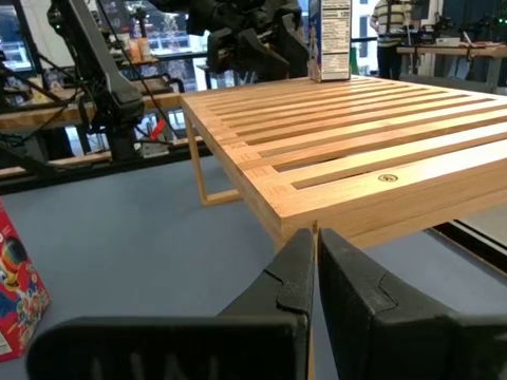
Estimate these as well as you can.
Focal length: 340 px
Up/down (gripper camera) from the gripper's centerline to the box seen at 0,296 ... Down
the box seen at 0,296 L-R distance from jaws ... 25.1cm to the left
the box seen at 0,296 along-axis offset from the fingertips ... 13.8cm
